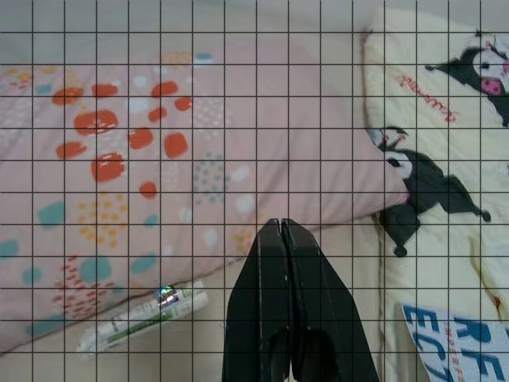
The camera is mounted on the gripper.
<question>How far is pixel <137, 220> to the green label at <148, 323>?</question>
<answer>About 13cm.</answer>
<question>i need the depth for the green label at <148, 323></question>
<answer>The green label at <148, 323> sits about 38cm away.</answer>
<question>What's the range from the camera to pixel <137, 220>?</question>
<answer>36cm, roughly.</answer>
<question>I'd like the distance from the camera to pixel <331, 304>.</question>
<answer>Pixel <331, 304> sits about 7cm away.</answer>
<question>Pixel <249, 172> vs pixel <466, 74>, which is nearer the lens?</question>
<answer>Going with pixel <249, 172>.</answer>
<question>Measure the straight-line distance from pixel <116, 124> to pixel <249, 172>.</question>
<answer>roughly 17cm</answer>
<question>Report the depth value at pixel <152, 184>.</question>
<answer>The depth is 37cm.</answer>
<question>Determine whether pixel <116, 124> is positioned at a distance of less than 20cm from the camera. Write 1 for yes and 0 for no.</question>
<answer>0</answer>
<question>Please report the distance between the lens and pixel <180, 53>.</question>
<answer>48cm, roughly.</answer>
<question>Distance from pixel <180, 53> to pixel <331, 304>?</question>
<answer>Estimated: 48cm.</answer>
